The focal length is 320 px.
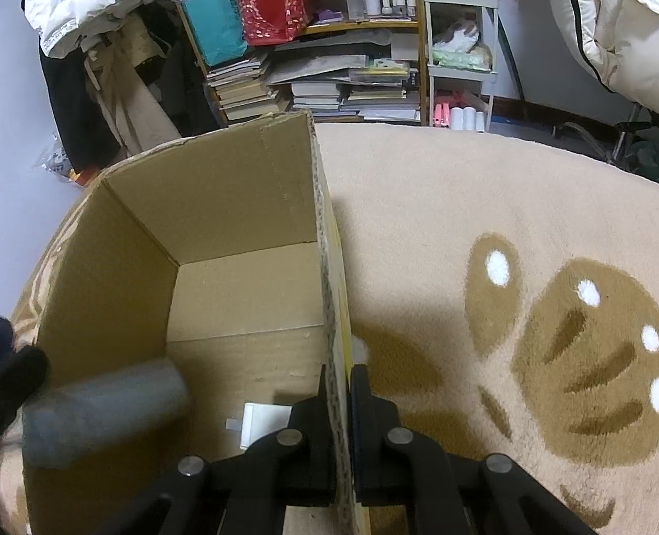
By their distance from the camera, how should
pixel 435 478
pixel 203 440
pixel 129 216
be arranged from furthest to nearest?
pixel 129 216 > pixel 203 440 > pixel 435 478

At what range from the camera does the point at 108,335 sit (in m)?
0.160

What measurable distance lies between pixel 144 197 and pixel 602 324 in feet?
1.079

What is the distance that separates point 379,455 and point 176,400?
158mm

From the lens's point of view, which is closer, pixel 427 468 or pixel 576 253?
pixel 427 468

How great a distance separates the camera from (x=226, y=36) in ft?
2.350

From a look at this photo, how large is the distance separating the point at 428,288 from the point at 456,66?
80.7cm

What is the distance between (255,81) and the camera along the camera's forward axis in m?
0.873

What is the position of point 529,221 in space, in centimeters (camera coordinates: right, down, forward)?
(16.6, -4.2, 22.8)

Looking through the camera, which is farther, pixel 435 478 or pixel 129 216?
pixel 129 216

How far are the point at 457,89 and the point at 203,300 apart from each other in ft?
3.569

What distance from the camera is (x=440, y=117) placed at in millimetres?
904

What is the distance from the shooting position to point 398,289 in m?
0.215

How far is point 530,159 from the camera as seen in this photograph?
0.277m

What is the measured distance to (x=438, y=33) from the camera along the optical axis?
0.699 m

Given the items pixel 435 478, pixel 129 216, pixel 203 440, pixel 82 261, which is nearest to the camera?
pixel 435 478

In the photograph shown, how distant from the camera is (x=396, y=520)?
0.129 meters

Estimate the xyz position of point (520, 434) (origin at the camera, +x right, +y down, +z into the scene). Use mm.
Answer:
(111, 96, 142)

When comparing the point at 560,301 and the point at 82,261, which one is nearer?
the point at 82,261

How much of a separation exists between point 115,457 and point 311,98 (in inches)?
41.10

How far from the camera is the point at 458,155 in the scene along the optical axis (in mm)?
292

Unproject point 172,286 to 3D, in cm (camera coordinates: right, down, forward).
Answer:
(-12.8, 1.3, 23.7)

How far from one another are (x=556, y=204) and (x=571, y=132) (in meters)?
1.038
